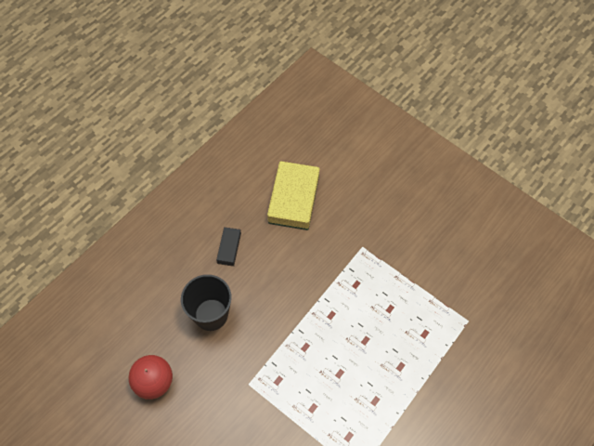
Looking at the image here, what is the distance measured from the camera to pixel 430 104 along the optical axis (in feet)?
7.506

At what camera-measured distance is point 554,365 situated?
1.115m

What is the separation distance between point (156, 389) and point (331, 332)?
0.934 ft

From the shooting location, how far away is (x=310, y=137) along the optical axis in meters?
1.304

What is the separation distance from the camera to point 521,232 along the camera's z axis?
1.219 meters

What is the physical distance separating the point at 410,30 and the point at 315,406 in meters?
1.669

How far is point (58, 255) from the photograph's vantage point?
204.8 centimetres

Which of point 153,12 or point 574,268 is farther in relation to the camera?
point 153,12

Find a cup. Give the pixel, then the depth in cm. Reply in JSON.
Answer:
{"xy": [207, 301], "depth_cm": 115.7}

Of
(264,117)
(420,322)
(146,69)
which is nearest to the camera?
(420,322)

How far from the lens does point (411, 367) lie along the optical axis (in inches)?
43.83

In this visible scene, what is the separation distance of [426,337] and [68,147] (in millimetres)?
1470

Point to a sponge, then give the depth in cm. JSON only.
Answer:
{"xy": [293, 195], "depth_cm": 121.3}

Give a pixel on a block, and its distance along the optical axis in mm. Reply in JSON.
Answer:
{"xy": [228, 246], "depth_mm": 1187}

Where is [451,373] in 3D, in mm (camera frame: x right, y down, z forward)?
(239, 233, 1109)

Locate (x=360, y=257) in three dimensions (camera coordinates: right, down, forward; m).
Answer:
(0.106, 0.058, 1.197)

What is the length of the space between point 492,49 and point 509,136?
0.343 meters

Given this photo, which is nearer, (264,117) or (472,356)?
(472,356)

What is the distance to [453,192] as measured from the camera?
4.113 ft

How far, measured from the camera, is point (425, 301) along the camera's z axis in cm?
116.2
